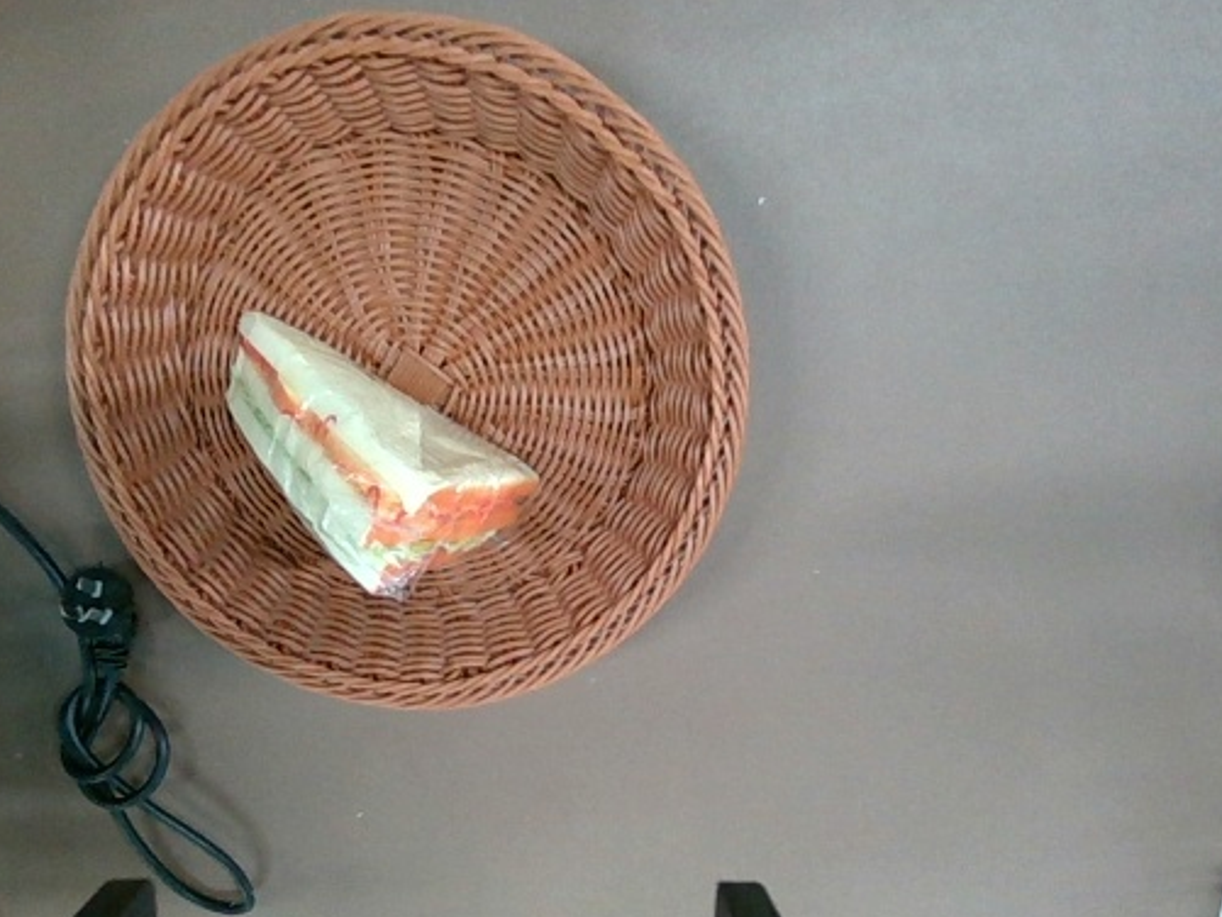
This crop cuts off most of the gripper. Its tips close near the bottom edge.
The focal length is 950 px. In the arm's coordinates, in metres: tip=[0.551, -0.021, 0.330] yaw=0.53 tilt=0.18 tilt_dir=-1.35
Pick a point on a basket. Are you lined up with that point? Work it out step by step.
Basket: at (579, 218)
Where the gripper would land: (519, 495)
Gap right in the picture ≈ 0.025 m
Gap up in the picture ≈ 0.121 m
Picture right, in the arm's axes = (cos(yaw), sin(yaw)) = (cos(0.53), sin(0.53)) = (0.863, 0.506)
Picture up, in the arm's axes = (-sin(yaw), cos(yaw)) = (-0.506, 0.863)
Move = gap right × picture right + gap up × picture up = 0.025 × (0.863, 0.506) + 0.121 × (-0.506, 0.863) = (-0.040, 0.117) m
Target = tip + move = (0.551, -0.021) + (-0.040, 0.117) = (0.511, 0.096) m
Distance to move = √((-0.040)² + 0.117²) = 0.124 m
Lined up (within 0.02 m)? 0.124 ≥ 0.02, so no
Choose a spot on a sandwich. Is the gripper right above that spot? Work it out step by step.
Sandwich: at (364, 457)
Where the gripper would land: (519, 495)
Gap right in the picture ≈ -0.057 m
Gap up in the picture ≈ 0.031 m
Picture right, in the arm's axes = (cos(yaw), sin(yaw)) = (cos(0.53), sin(0.53)) = (0.863, 0.506)
Picture up, in the arm's axes = (-sin(yaw), cos(yaw)) = (-0.506, 0.863)
Move = gap right × picture right + gap up × picture up = -0.057 × (0.863, 0.506) + 0.031 × (-0.506, 0.863) = (-0.065, -0.002) m
Target = tip + move = (0.551, -0.021) + (-0.065, -0.002) = (0.486, -0.023) m
Distance to move = √((-0.065)² + (-0.002)²) = 0.065 m
Lined up (within 0.02 m)? 0.065 ≥ 0.02, so no
